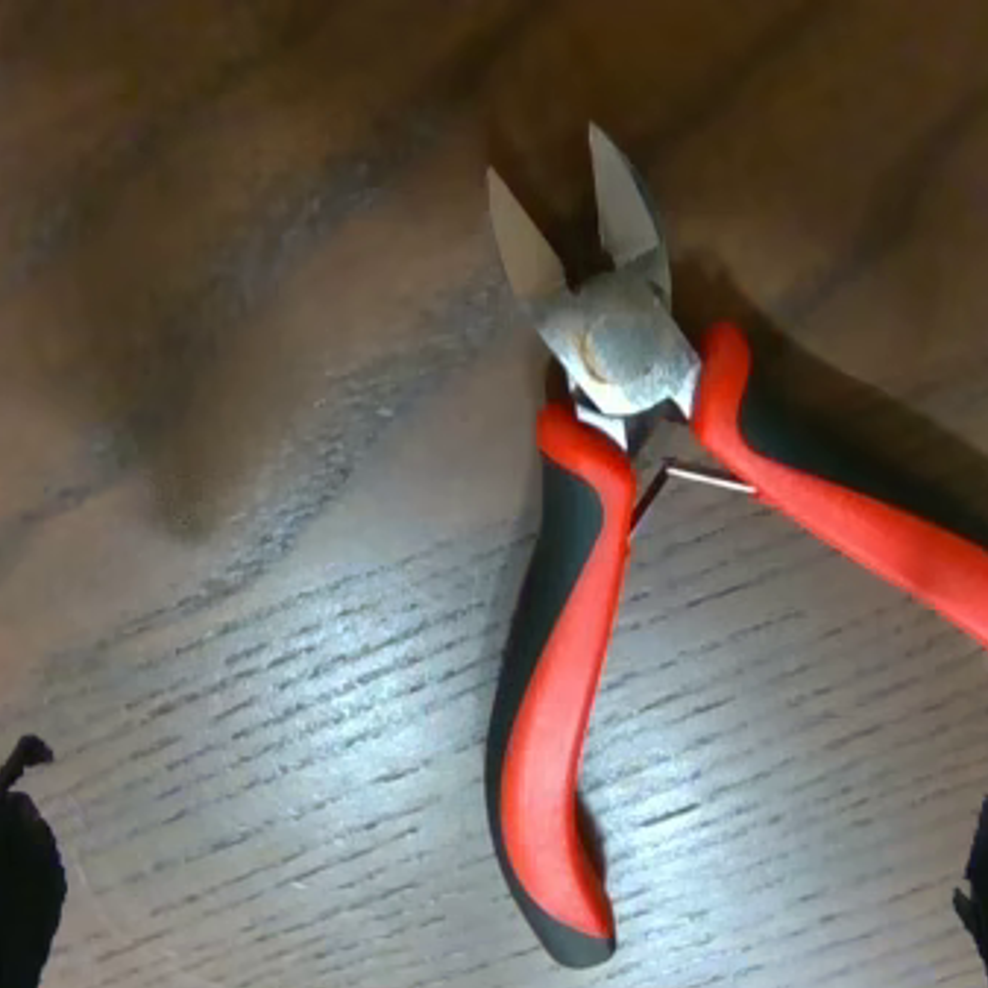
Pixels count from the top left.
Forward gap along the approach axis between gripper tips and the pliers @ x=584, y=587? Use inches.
0.9
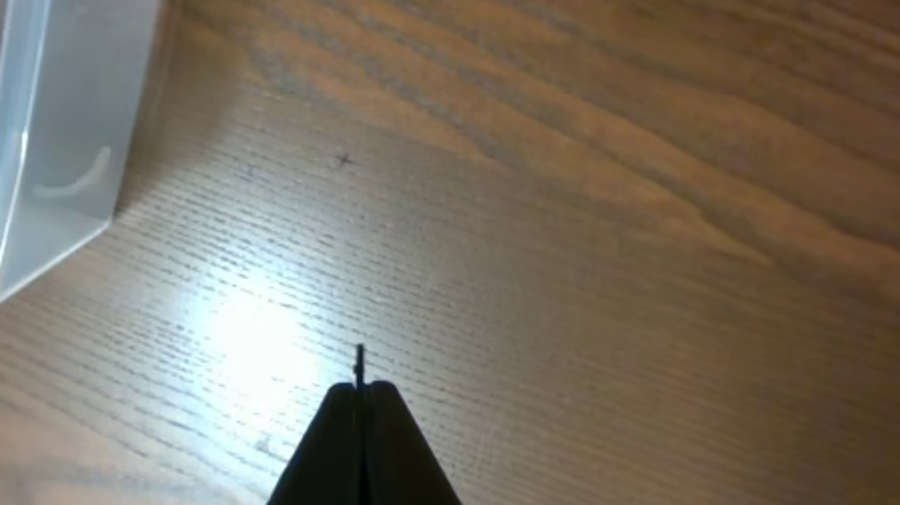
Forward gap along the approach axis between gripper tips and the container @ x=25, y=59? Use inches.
3.3
